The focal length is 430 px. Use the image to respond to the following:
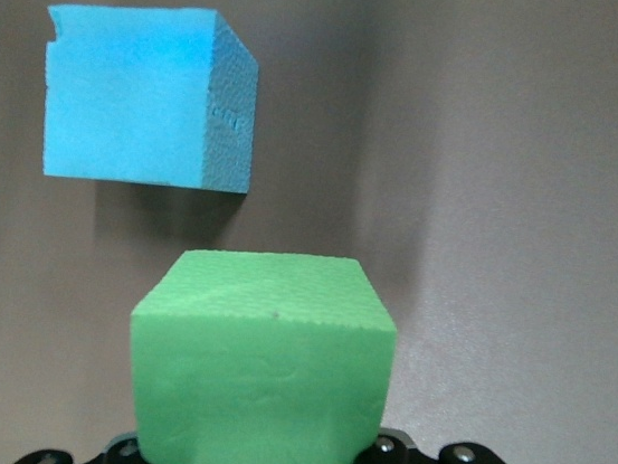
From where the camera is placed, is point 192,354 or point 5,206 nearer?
point 192,354

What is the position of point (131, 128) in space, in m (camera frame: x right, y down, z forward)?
(-0.061, -0.035, 0.146)

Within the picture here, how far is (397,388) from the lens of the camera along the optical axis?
200mm

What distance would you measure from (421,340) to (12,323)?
0.211m

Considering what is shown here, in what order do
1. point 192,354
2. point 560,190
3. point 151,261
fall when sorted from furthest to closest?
point 151,261 > point 560,190 > point 192,354

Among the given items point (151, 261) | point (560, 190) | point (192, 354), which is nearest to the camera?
point (192, 354)

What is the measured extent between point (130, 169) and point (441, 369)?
15.7 centimetres

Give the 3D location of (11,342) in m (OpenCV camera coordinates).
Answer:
(-0.159, 0.059, 0.223)

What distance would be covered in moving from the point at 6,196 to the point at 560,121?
267mm

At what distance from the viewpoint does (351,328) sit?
0.093 meters

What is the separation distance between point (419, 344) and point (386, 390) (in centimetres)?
10.7

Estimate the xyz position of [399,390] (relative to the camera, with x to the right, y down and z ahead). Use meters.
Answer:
(0.042, 0.074, 0.200)

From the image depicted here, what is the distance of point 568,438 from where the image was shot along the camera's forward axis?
19.3cm

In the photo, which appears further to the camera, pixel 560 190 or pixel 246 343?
pixel 560 190

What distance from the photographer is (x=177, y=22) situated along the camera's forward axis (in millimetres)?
143

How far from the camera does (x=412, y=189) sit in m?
0.195

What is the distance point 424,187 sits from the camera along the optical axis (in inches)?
7.67

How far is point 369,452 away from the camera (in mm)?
108

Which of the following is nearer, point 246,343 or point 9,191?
point 246,343

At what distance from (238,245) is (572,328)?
154 millimetres

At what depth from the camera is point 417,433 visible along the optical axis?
0.657 ft

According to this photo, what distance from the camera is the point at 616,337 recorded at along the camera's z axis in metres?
0.189

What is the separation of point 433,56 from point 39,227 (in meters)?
0.208
